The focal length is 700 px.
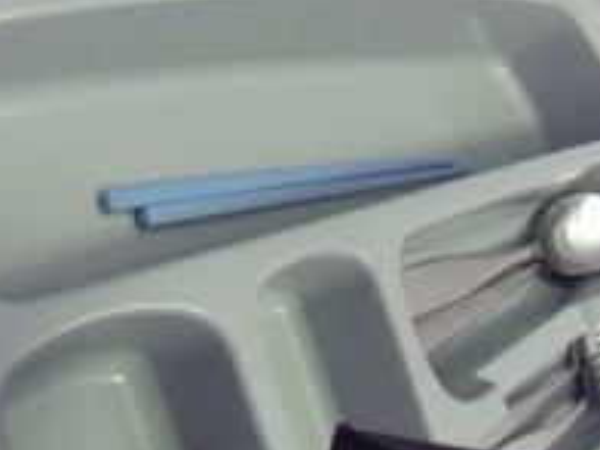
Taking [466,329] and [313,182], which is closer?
[313,182]

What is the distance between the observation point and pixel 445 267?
0.277 metres

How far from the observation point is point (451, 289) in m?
0.276

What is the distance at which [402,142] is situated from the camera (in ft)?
0.975

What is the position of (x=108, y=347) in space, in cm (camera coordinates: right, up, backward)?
(-4.7, -3.1, -16.7)

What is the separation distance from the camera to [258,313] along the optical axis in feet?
0.654

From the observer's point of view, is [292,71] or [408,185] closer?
[292,71]

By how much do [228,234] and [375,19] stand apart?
0.107 m

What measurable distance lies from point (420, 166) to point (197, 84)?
109 mm

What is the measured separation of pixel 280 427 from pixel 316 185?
0.353 ft

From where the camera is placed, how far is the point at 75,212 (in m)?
0.189

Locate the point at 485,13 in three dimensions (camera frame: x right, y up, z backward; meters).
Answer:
(0.089, 0.097, -0.308)

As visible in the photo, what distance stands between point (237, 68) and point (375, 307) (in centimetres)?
10.2

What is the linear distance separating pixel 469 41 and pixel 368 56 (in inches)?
2.84

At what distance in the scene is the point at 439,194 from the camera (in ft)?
0.715

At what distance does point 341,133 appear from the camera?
27.3cm

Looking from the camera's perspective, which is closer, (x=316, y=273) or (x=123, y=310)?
(x=123, y=310)

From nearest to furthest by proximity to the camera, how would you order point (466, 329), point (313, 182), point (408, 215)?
point (408, 215)
point (313, 182)
point (466, 329)

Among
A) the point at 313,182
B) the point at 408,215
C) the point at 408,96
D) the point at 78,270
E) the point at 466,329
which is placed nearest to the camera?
the point at 78,270

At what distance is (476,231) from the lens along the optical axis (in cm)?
30.1

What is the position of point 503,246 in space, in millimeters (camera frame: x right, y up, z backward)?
(95, -9, -313)

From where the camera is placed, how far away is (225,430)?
0.163 m

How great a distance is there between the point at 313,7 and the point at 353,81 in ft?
0.208
